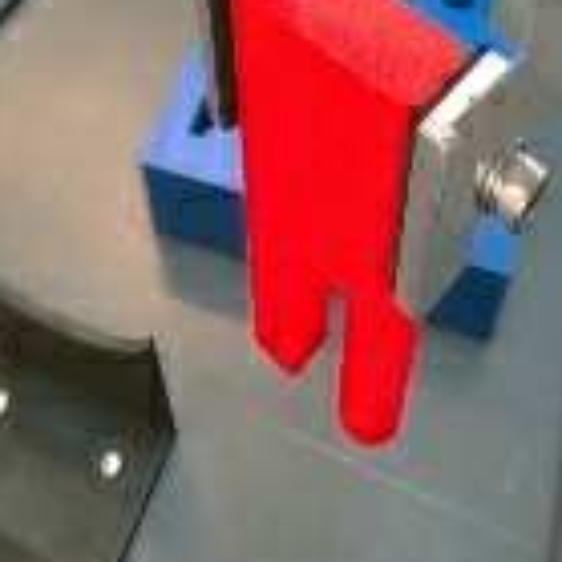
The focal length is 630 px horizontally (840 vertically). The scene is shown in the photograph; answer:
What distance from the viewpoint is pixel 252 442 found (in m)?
0.36

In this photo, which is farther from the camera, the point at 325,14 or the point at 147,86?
the point at 147,86

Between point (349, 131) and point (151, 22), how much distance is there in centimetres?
45.8

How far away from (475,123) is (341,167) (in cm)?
3.1

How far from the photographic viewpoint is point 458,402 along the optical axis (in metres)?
0.37

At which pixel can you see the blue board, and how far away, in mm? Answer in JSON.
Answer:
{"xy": [192, 167], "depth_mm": 391}

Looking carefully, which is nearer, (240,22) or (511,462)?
(240,22)

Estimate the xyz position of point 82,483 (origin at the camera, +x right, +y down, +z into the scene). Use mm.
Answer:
(-108, 83, 346)

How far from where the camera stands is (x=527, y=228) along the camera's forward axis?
426 millimetres

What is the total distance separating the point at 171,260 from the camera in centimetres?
42.3

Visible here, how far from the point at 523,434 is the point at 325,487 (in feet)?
0.39

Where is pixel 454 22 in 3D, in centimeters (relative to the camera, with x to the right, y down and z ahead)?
(12.5, -13.9, 45.1)

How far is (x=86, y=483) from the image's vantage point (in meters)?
0.35

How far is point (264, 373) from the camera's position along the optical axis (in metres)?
0.38

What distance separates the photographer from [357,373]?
16.6 cm

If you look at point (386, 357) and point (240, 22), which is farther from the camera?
point (386, 357)

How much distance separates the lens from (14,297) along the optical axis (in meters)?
0.34

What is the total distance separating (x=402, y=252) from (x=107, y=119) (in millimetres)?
403
